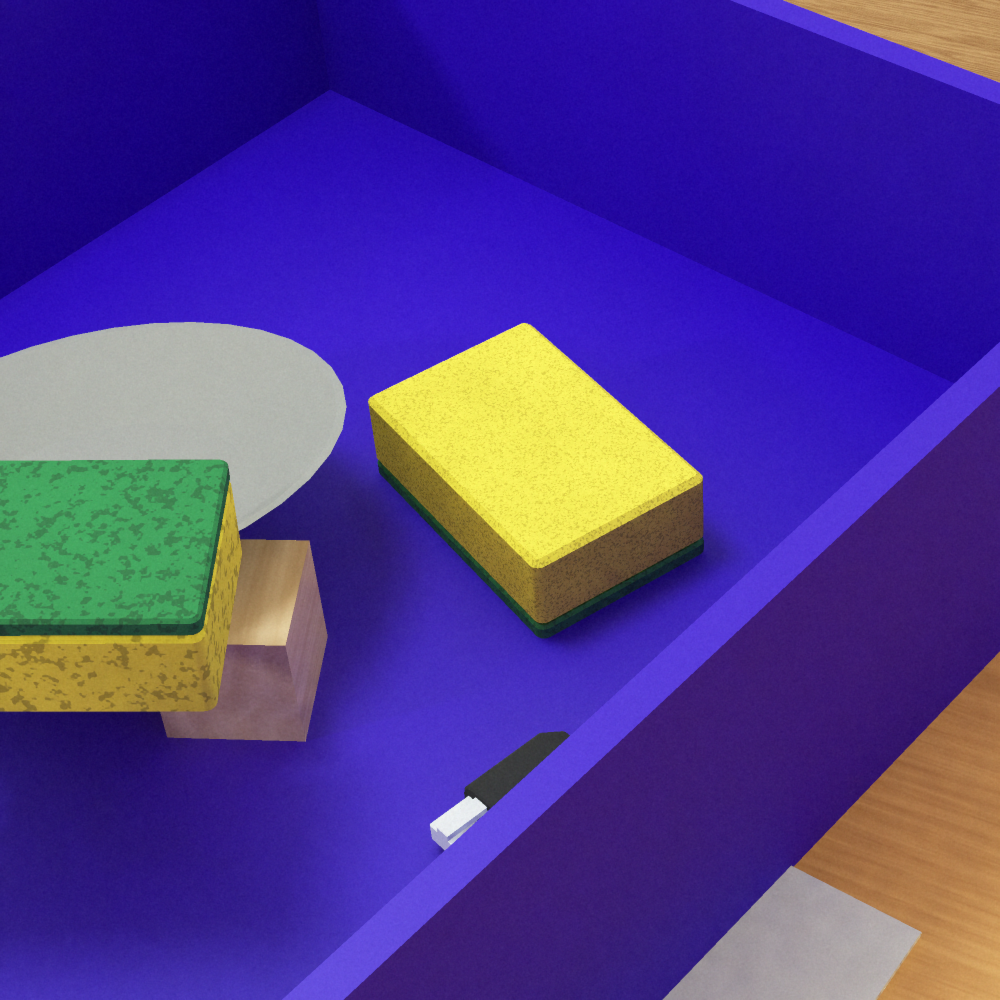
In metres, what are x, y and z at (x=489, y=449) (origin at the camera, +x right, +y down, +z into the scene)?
(-0.003, -0.016, 0.695)

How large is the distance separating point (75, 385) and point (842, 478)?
0.848 feet

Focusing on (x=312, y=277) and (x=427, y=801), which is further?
(x=312, y=277)

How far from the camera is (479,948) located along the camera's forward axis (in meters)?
0.49

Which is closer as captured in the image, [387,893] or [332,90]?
[387,893]

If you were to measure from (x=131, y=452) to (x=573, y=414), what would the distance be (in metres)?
0.14

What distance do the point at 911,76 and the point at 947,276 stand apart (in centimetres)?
7.3

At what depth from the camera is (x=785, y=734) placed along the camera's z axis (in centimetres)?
56.8

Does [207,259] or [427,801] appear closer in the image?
[427,801]

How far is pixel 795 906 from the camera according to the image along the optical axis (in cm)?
60.3

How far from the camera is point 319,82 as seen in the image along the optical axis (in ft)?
2.98

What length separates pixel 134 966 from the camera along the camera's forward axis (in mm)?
603

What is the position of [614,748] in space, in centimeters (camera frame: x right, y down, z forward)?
(2.6, 5.7, 49.7)

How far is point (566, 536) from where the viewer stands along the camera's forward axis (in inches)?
26.13

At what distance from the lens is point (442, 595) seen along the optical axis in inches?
27.46

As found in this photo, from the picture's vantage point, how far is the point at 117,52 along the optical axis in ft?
2.68

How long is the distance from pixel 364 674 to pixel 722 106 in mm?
239
